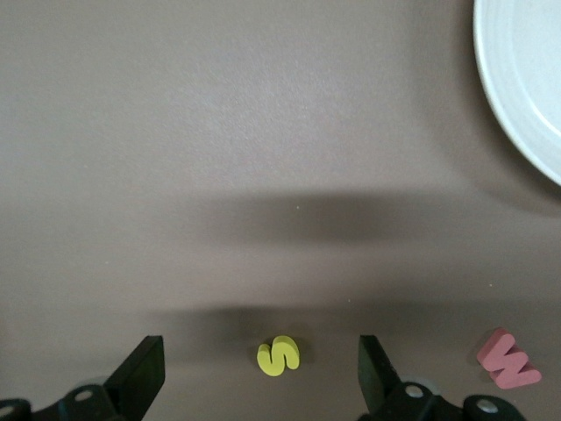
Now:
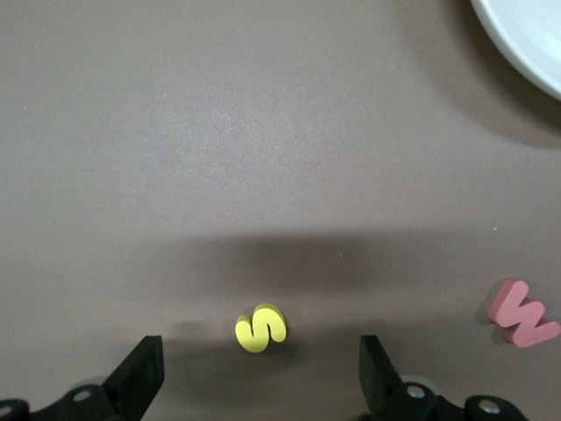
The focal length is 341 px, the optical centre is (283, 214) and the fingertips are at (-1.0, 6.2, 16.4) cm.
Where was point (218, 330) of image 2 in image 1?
[242, 354]
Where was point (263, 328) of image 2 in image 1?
[280, 357]
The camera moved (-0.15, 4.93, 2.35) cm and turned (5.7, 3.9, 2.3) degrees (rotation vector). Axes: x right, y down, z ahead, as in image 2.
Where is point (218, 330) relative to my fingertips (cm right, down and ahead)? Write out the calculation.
In image 1: (242, 354)
Lens distortion: small
With the camera's turn undone = (242, 354) rotated by (-5.7, -3.9, -2.3) degrees = (222, 399)
Parallax in y = 399 − 330 = 69 px
Pixels from centre = 399 − 214 = 185 px
Depth = (focal length × move down − pixels from centre × move ahead) ÷ parallax = (341 × 4.93 − 185 × 2.35) ÷ 69 = (1681.13 − 434.75) ÷ 69 = 1246.38 ÷ 69 = 18.1 cm
Right of the camera = (x − centre x) × depth ÷ focal length = (218 − 283) × 18.1 ÷ 341 = -3.5 cm
Down from the camera = (y − centre y) × depth ÷ focal length = (330 − 214) × 18.1 ÷ 341 = 6.2 cm
Offset = (right, down, depth) − fingertips = (-3.5, 6.2, 18.1) − (-1.0, 6.2, 16.4) = (-2.5, 0.0, 1.7) cm
Would the fingertips close on that exact spot? no
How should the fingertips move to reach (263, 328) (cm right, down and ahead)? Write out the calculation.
In image 1: (280, 357)
Lens distortion: small
With the camera's turn undone = (280, 357) rotated by (-5.7, -3.9, -2.3) degrees = (263, 400)
Parallax in y = 400 − 328 = 72 px
Pixels from centre = 400 − 214 = 186 px
Depth = (focal length × move down − pixels from centre × move ahead) ÷ parallax = (341 × 4.93 − 186 × 2.35) ÷ 72 = (1681.13 − 437.1) ÷ 72 = 1244.03 ÷ 72 = 17.3 cm
Right of the camera = (x − centre x) × depth ÷ focal length = (263 − 283) × 17.3 ÷ 341 = -1.0 cm
Down from the camera = (y − centre y) × depth ÷ focal length = (328 − 214) × 17.3 ÷ 341 = 5.8 cm
Offset = (right, down, depth) − fingertips = (-1.0, 5.8, 17.3) − (-1.0, 6.2, 16.4) = (0.0, -0.4, 0.9) cm
Would the fingertips close on that exact spot? maybe
